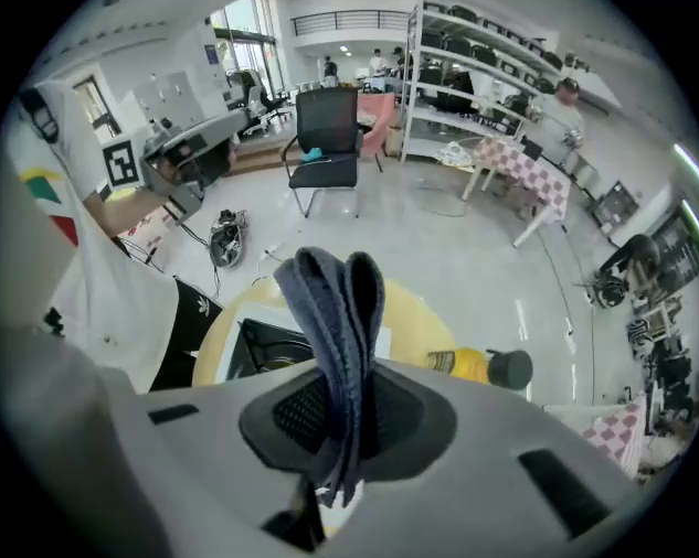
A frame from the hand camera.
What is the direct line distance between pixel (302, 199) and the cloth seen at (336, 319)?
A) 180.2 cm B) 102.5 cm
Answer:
A
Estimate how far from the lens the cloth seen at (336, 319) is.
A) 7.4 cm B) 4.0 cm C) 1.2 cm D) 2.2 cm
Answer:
A
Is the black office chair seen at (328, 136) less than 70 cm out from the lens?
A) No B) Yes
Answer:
A
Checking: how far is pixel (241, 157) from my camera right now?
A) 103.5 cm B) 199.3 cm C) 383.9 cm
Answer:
B
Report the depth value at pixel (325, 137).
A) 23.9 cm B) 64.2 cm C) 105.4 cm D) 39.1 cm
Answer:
C
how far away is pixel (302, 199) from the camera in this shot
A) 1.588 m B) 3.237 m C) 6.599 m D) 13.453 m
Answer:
A
